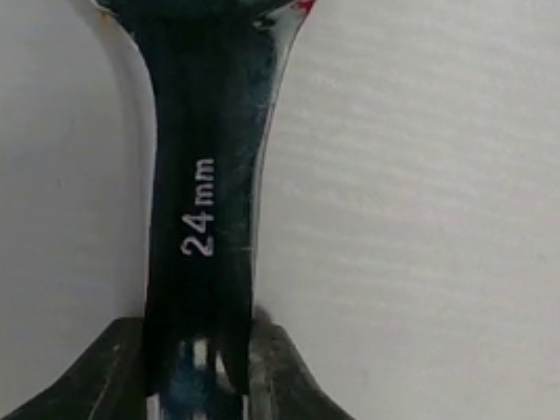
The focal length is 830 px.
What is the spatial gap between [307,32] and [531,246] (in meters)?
0.055

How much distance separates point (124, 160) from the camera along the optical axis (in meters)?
0.132

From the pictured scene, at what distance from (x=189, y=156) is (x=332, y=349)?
5.1 centimetres

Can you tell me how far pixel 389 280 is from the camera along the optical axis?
0.477 feet

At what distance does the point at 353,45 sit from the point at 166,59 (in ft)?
0.100

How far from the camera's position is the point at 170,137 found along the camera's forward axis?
0.388 ft

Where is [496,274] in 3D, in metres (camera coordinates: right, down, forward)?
(0.038, 0.011, 0.147)

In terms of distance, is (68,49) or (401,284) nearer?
(68,49)

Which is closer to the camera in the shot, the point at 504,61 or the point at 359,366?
the point at 504,61

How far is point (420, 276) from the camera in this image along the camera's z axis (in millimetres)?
146

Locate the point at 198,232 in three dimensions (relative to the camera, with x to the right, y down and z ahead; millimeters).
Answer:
(-12, 3, 124)

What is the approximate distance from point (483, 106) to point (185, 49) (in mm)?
50

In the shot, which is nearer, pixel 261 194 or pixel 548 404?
pixel 261 194

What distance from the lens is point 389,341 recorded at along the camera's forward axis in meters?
0.150

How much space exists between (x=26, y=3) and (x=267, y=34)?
0.120ft

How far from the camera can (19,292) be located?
14.0 centimetres

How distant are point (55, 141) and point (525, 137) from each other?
76mm

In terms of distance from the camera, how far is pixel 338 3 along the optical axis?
125 millimetres

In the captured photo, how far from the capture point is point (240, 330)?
0.131 m

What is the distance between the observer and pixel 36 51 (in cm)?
12.3

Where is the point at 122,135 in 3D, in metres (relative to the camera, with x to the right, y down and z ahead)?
(-0.025, -0.012, 0.130)
